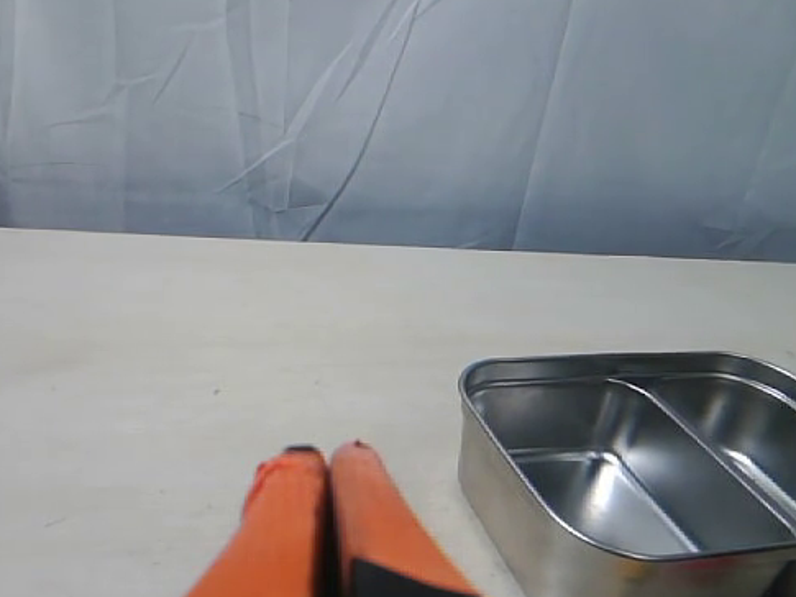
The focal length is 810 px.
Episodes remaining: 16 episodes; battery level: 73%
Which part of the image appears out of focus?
The gripper tips in the foreground
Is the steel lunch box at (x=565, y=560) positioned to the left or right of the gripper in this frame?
right
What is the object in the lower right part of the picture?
A divided metal container
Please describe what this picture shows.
A divided stainless steel container sits on a pale tabletop in front of a wrinkled grey-blue sheet, with the orange tips of a gripper visible at the bottom edge.
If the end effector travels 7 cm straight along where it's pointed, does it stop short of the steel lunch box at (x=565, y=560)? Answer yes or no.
Yes
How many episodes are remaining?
There are 16 episodes remaining.
